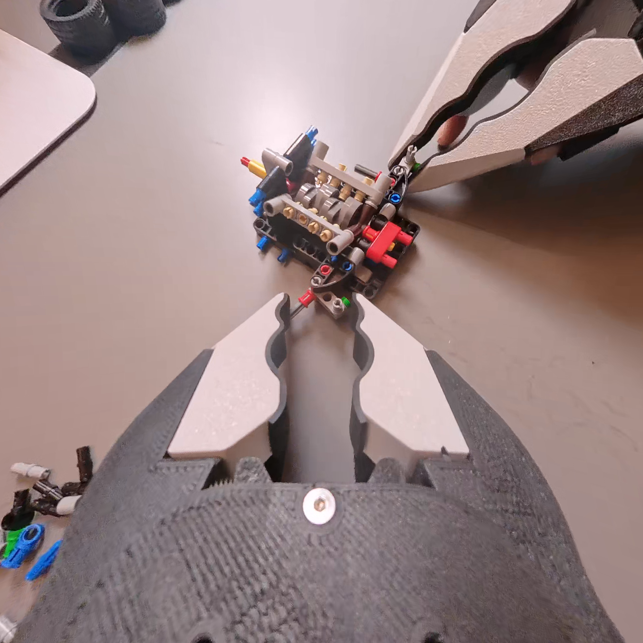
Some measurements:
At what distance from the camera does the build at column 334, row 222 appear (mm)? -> 145 millimeters
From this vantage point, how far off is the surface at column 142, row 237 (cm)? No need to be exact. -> 17 centimeters
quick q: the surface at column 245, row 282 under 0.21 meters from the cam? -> yes
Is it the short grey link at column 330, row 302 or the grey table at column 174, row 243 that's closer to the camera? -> the short grey link
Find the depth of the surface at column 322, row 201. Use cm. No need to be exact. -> 15 centimeters
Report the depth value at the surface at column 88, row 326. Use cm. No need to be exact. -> 16 centimeters
